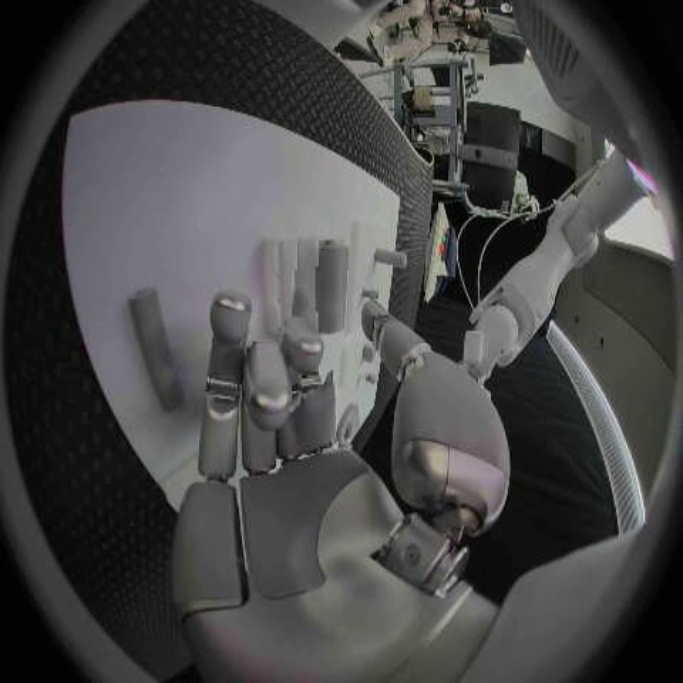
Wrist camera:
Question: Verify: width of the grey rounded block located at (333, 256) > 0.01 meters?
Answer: Yes

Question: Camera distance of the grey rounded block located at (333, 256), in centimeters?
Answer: 14.0

